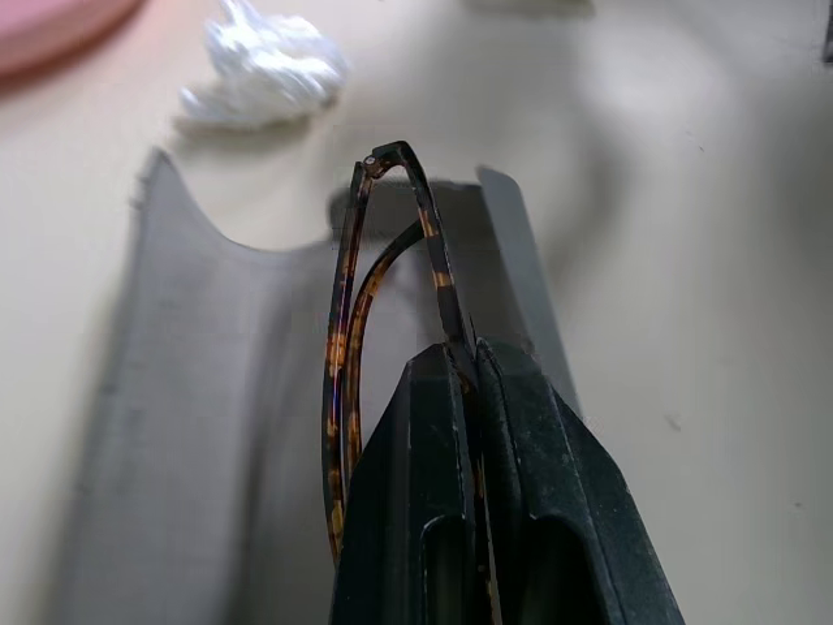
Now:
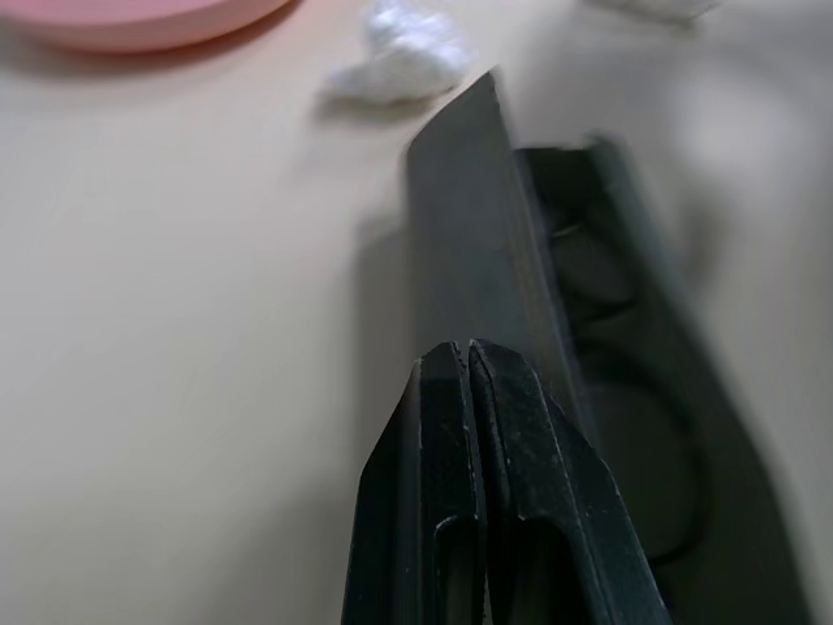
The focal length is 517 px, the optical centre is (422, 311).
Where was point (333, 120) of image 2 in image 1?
[199, 151]
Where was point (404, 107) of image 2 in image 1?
[279, 130]
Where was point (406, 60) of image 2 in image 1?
[271, 83]
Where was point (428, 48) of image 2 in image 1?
[295, 66]
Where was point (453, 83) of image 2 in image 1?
[329, 100]
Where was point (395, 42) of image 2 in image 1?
[255, 64]
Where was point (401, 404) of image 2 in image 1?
on the gripper
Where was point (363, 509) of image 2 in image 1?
on the gripper
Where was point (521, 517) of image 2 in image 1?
on the gripper
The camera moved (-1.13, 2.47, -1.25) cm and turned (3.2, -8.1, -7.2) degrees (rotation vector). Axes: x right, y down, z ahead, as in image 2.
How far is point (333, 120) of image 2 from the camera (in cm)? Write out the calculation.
Match in image 1: (199, 151)
Lens distortion: small
With the camera's turn undone = (199, 151) rotated by (-3.2, 8.1, 7.2) degrees = (302, 168)
Parallax in y = 168 - 120 = 48 px
Pixels from centre = 168 - 311 = -143 px
Depth = (focal length * move down - pixels from centre * move ahead) / parallax = (517 * 2.47 - (-143) * (-1.25)) / 48 = (1276.99 - 178.75) / 48 = 1098.24 / 48 = 22.9 cm
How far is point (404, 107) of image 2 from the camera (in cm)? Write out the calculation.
Match in image 1: (279, 130)
Lens distortion: small
With the camera's turn undone = (279, 130) rotated by (-3.2, 8.1, 7.2) degrees = (378, 155)
Parallax in y = 155 - 107 = 48 px
Pixels from centre = 155 - 311 = -156 px
Depth = (focal length * move down - pixels from centre * move ahead) / parallax = (517 * 2.47 - (-156) * (-1.25)) / 48 = (1276.99 - 195) / 48 = 1081.99 / 48 = 22.5 cm
